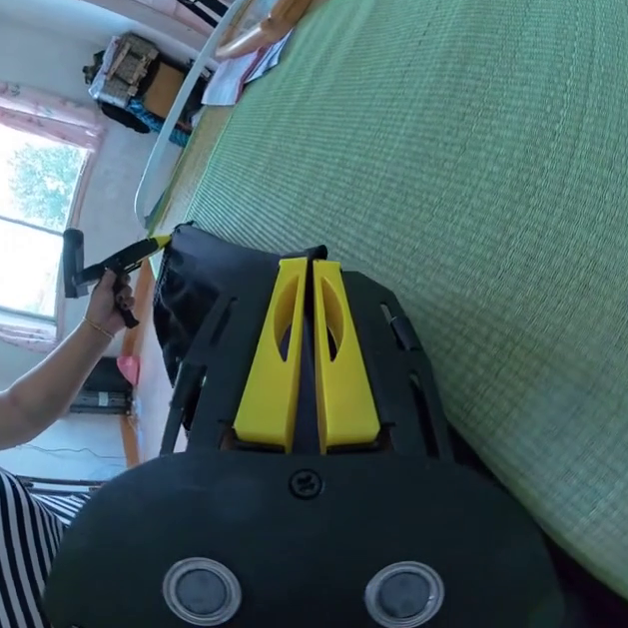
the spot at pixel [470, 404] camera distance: 22.5 cm
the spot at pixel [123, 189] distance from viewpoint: 306.8 cm
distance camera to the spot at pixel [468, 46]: 21.0 cm
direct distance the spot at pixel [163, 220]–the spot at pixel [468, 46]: 106.2 cm
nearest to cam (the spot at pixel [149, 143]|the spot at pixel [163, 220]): the spot at pixel [163, 220]
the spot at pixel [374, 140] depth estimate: 31.5 cm
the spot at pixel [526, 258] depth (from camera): 19.7 cm
